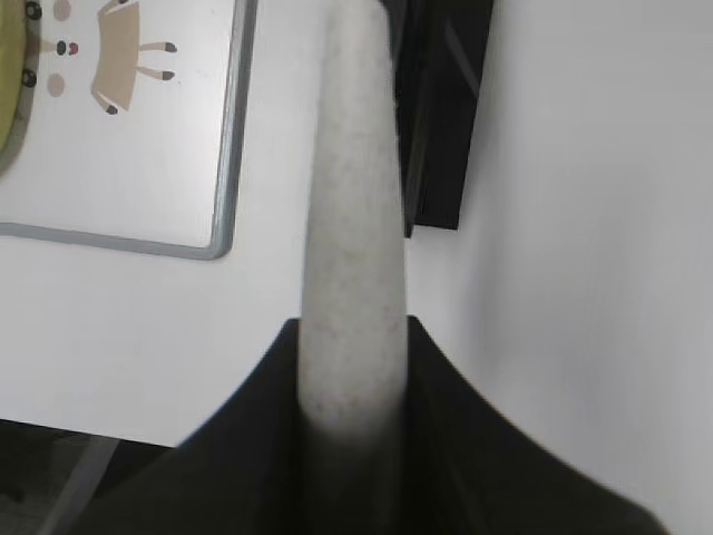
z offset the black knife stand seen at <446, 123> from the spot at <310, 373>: 22.1 centimeters
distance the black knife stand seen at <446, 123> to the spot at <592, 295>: 13.0 centimeters
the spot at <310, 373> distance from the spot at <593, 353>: 27.7 centimeters
